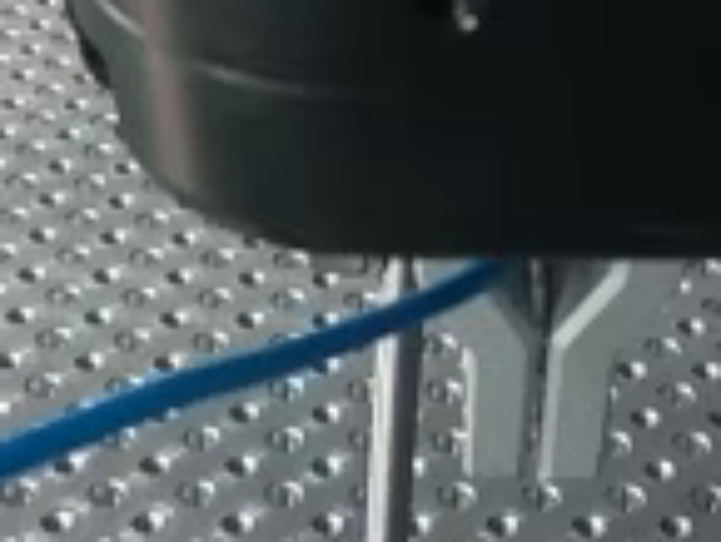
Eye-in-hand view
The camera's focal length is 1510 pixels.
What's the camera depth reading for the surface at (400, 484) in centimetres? Roughly 26.2 centimetres
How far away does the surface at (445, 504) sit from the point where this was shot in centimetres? Roughly 34.3 centimetres
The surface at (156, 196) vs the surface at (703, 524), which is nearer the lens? The surface at (703, 524)
